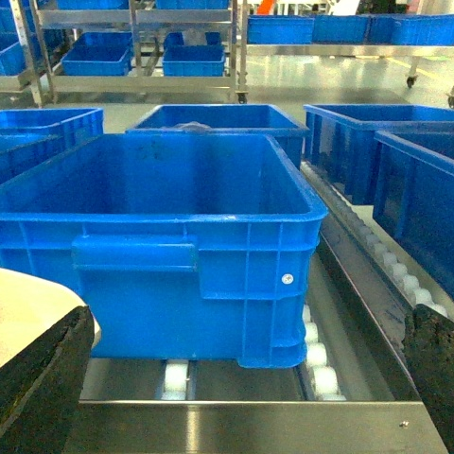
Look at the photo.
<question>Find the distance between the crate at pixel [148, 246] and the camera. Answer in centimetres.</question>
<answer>30.7 cm or so.</answer>
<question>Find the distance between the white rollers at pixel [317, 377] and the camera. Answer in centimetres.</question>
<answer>I'd say 37.5 cm.</answer>
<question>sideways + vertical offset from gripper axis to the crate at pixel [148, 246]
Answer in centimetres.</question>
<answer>It's 6.2 cm to the left and 9.1 cm down.</answer>
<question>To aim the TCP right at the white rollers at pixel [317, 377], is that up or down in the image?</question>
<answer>Camera frame says down.</answer>
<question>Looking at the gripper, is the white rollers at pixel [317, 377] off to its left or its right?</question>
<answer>Pretty sure it's right.</answer>
